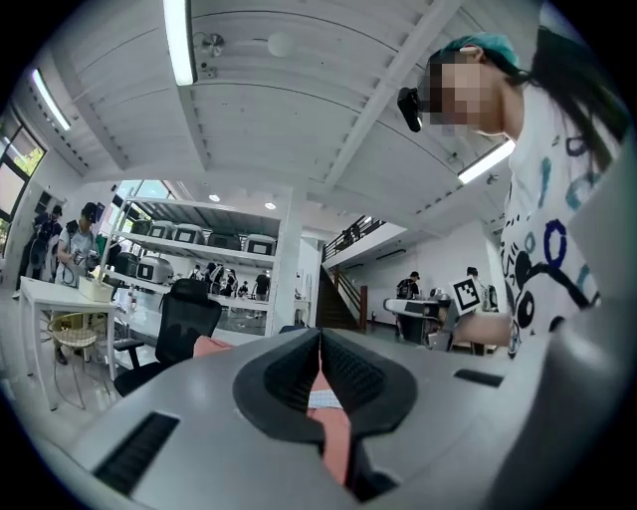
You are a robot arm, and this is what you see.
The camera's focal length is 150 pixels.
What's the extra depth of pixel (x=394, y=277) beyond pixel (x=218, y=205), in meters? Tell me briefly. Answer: 3.46 metres.
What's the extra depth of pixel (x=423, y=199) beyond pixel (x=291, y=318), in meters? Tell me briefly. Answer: 0.73 metres.
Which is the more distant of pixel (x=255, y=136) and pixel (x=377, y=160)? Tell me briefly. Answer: Pixel (x=377, y=160) is deeper.
